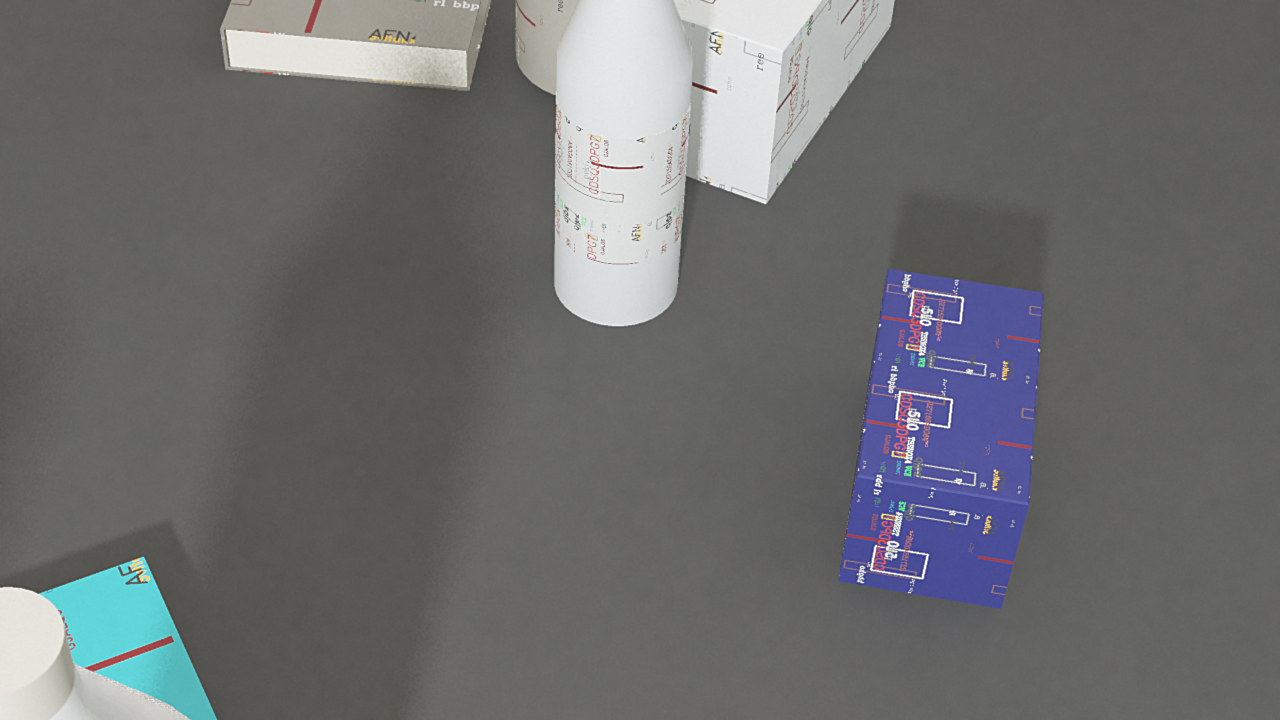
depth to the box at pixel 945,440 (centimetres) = 83.6
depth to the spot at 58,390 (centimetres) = 93.0
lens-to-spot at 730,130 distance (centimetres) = 101.6
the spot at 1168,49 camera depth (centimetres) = 114.2
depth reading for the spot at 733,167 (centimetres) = 103.1
